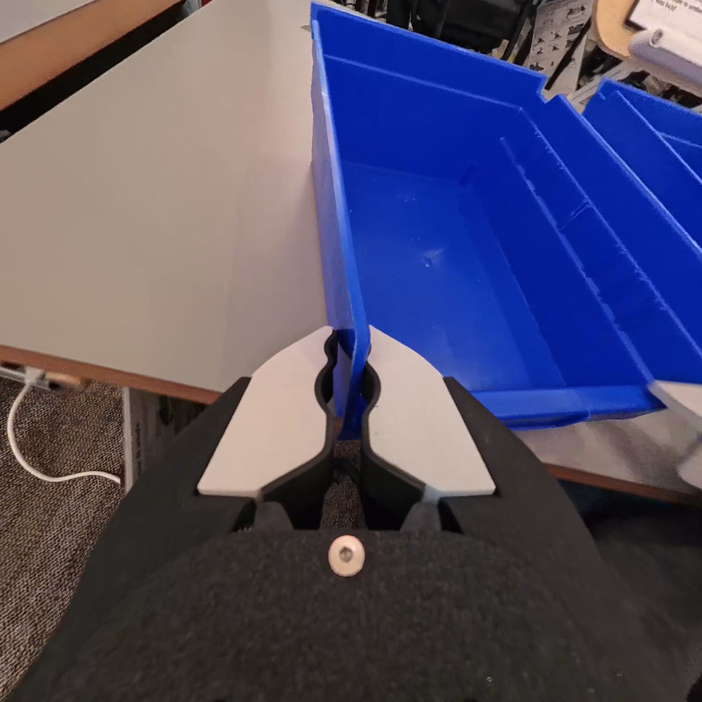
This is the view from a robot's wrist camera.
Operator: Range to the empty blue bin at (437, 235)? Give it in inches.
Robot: 11.0 in.
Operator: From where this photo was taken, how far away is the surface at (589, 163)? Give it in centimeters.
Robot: 21.9 cm.
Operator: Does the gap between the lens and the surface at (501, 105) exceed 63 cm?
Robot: No.
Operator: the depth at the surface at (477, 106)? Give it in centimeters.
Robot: 26.8 cm.
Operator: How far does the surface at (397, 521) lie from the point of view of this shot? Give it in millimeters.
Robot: 149 mm.
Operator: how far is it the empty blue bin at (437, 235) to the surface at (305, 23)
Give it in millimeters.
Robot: 466 mm.
